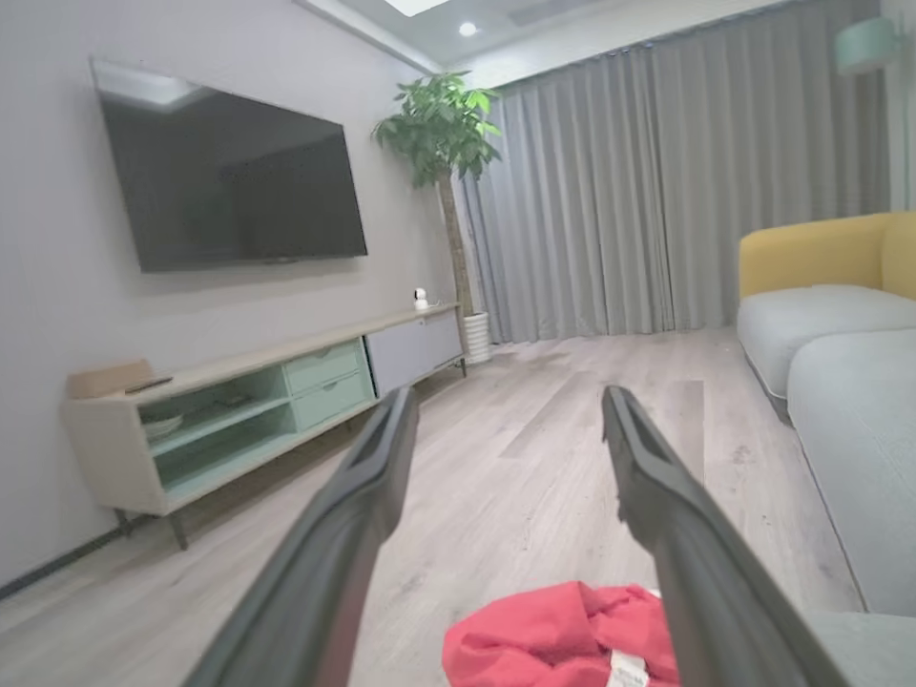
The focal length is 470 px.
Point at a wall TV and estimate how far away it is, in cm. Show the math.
Location: (230, 182)
Endpoints: (224, 91), (238, 265)
Apparent size = √((238 - 224)² + (265 - 91)²) = 175 px
True size ≈ 71.7 cm
Depth = focal length × true size / apparent size = 470 × 71.7 / 175 = 192.6 cm
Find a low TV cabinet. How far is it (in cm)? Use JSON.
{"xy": [260, 411], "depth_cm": 170.9}
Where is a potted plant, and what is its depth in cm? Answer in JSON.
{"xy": [441, 123], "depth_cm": 293.7}
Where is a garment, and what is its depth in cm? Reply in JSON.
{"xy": [553, 635], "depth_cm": 36.9}
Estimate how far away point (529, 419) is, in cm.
213.6
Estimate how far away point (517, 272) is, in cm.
397.0
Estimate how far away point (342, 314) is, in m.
2.57
